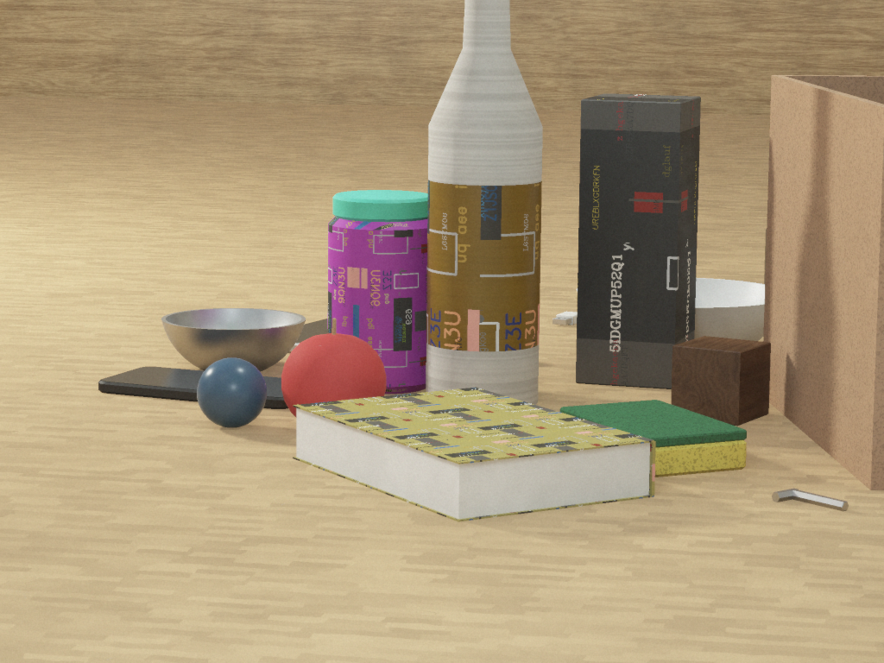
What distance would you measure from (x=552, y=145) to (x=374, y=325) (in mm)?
2005

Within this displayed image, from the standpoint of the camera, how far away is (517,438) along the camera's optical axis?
149.0cm

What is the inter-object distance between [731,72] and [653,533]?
3061 millimetres

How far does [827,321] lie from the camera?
5.326ft

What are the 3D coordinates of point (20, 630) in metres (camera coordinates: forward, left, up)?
(1.204, 0.192, -0.136)

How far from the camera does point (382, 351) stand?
1.795 metres

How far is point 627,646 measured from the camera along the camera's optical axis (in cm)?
119.0

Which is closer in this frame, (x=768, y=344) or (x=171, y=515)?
(x=171, y=515)

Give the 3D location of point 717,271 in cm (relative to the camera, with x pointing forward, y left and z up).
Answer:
(245.0, -25.6, 5.6)

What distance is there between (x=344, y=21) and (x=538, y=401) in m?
2.790

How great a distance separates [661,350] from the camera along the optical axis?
1833 millimetres

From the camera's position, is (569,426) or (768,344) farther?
(768,344)

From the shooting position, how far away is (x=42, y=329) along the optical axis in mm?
2068

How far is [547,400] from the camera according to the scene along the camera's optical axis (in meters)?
1.788

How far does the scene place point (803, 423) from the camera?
66.51 inches

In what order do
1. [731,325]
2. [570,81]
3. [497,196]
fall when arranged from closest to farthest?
[497,196]
[731,325]
[570,81]

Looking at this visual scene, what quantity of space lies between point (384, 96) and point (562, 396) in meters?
2.749
